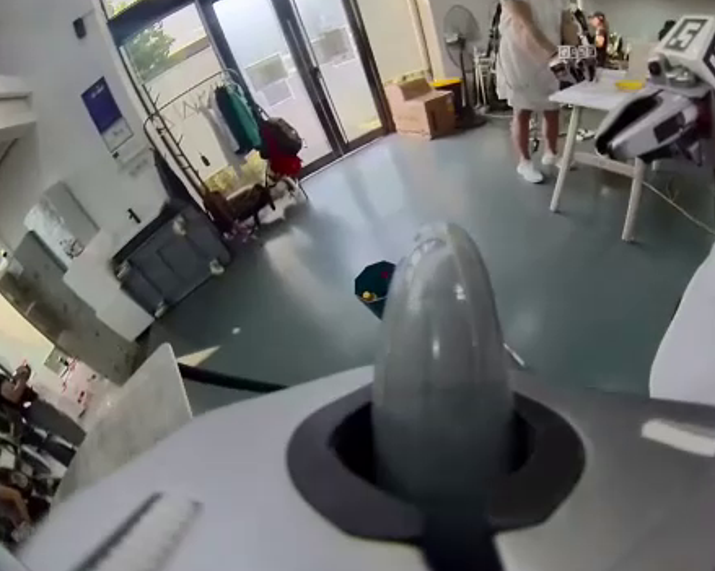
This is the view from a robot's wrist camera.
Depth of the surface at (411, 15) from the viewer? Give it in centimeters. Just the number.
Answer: 196.6
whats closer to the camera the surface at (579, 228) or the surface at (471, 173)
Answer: surface at (579, 228)
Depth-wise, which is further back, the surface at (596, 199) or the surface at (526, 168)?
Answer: surface at (526, 168)
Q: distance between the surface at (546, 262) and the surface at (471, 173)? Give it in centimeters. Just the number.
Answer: 109.4
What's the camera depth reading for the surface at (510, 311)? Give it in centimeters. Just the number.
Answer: 99.1
